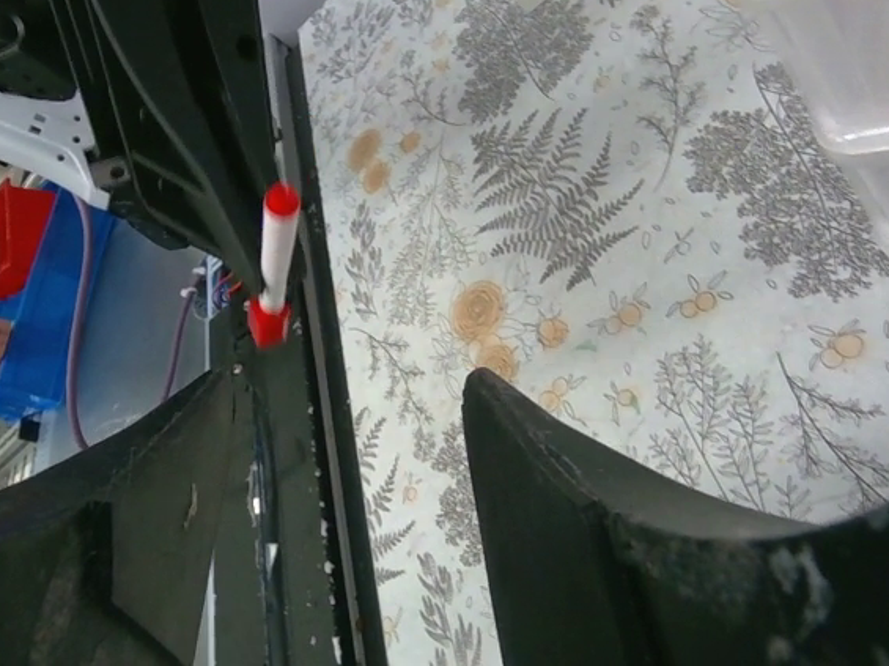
### hey, quick one: if someone slid the marker seen at (276, 260) over to the cloth seen at (622, 225), would it be getting closer to the camera or farther from it?
[A] closer
[B] farther
B

### When the cloth seen at (622, 225) is moved to the marker seen at (276, 260), does it go right or left in the photo?
[A] right
[B] left
B

